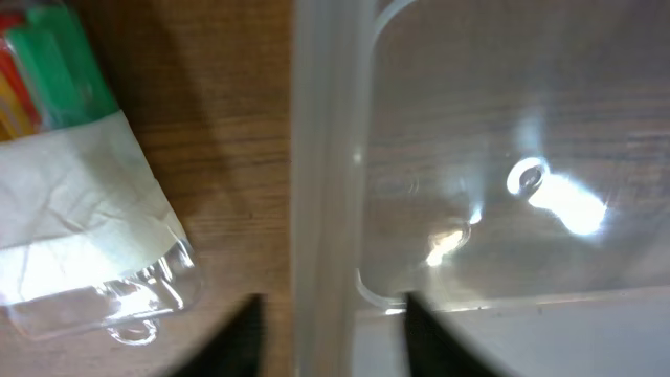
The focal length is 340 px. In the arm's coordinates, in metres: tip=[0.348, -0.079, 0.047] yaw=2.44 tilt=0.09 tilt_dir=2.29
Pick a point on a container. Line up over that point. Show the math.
Container: at (479, 141)
Where the gripper would land: (323, 206)
Offset right in the image ≈ 0.065 m
Offset up in the image ≈ 0.029 m
Image right, in the arm's axes = (cos(yaw), sin(yaw)) = (cos(2.44), sin(2.44)) = (-0.764, 0.645)
Image up, in the arm's axes = (-sin(yaw), cos(yaw)) = (-0.645, -0.764)
Move = offset right × image right + offset up × image up = 0.065 × (-0.764, 0.645) + 0.029 × (-0.645, -0.764) = (-0.068, 0.020) m
Target = tip + move = (0.348, -0.079) + (-0.068, 0.020) = (0.280, -0.059) m
Distance to move = √((-0.068)² + 0.020²) = 0.071 m
Lined up before moving (within 0.02 m)? 0.071 ≥ 0.02, so no
